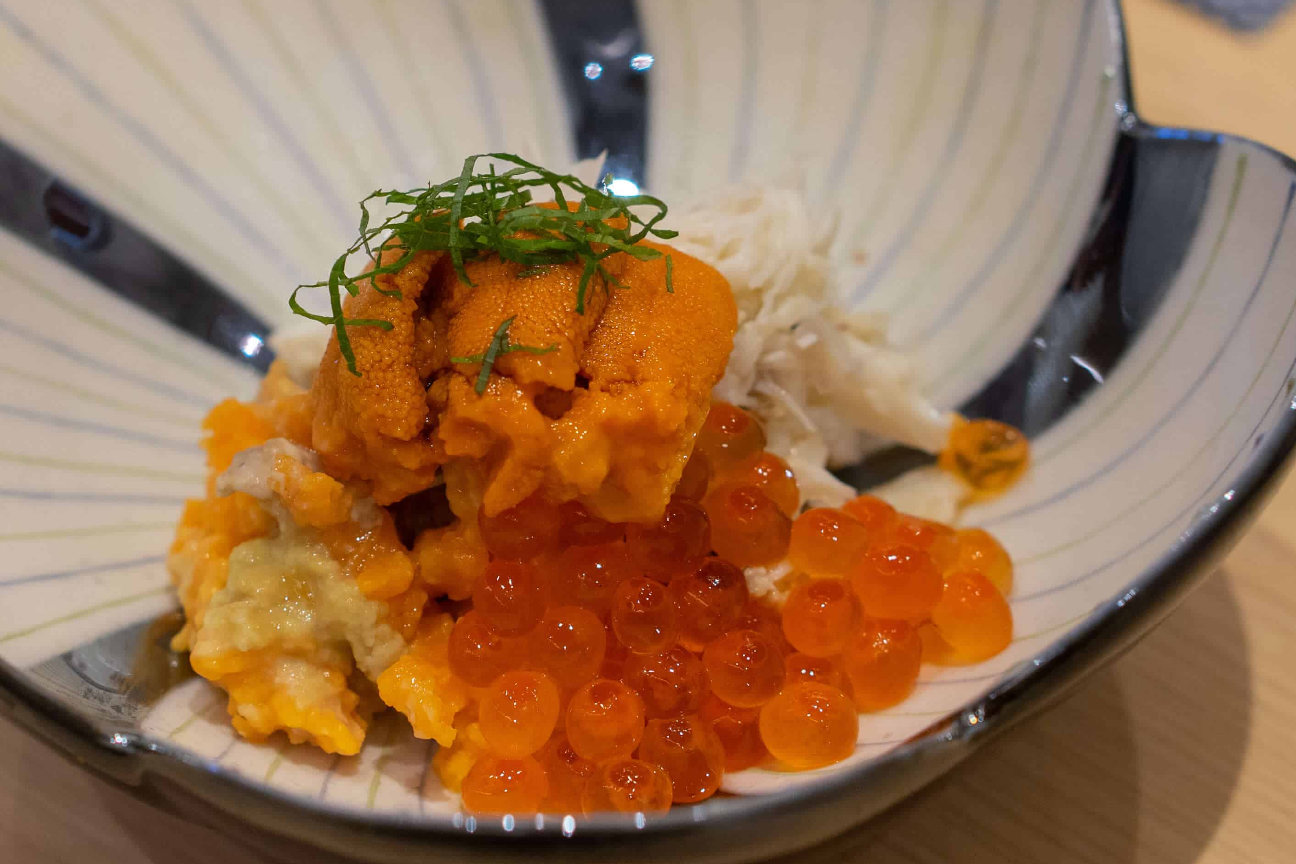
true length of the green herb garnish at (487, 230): 27 mm.
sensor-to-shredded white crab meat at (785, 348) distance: 138 mm.
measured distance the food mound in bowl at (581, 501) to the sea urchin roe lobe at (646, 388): 10 mm.
